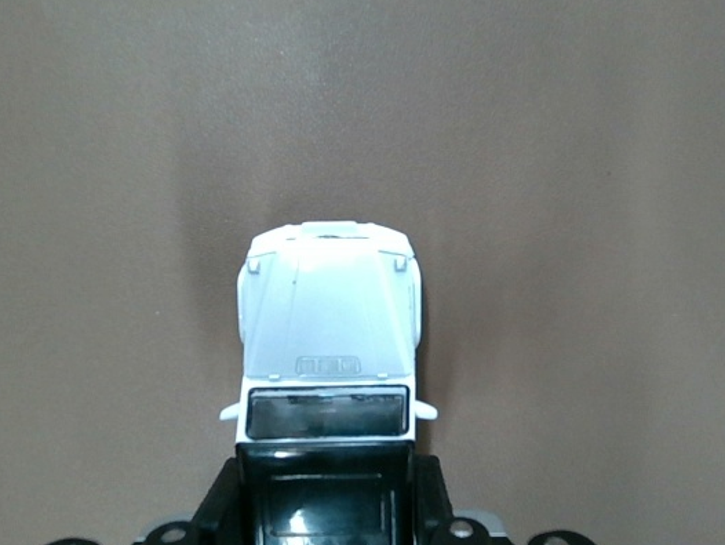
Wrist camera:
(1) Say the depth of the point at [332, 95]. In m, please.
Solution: It's 0.165 m away.
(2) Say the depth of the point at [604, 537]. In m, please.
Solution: It's 0.183 m away.
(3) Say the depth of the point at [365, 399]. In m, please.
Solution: It's 0.140 m away.
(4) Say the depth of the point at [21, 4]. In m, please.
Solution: It's 0.161 m away.
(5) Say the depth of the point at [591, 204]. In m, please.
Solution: It's 0.170 m away.
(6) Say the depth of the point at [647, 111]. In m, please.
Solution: It's 0.167 m away.
